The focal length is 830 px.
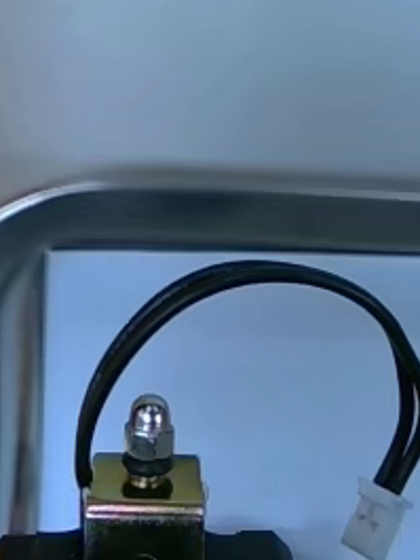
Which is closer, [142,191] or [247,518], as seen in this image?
[142,191]

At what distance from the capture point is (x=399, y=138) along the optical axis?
20.1cm

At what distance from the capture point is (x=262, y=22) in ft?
0.60

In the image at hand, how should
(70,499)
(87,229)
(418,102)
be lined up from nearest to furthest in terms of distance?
(87,229) < (418,102) < (70,499)

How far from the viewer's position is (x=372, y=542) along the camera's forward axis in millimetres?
249

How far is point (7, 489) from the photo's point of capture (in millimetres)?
218

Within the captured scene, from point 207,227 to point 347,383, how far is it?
0.219 feet

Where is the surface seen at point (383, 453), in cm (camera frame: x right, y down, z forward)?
(4.6, 4.6, 23.7)

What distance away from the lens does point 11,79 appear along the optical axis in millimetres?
180

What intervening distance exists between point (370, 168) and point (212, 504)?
101 millimetres

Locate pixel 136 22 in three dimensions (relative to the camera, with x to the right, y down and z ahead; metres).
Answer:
(-0.016, -0.057, 0.179)

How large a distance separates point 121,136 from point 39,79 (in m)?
0.02

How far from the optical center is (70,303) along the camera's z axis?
0.20 m

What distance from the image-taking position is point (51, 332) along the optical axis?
0.21 m

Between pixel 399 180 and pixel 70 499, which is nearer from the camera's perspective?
pixel 399 180

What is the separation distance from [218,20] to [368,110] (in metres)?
0.04

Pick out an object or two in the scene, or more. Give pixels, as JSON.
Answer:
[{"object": "black cable", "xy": [258, 271]}]

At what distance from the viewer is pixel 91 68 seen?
0.18 metres
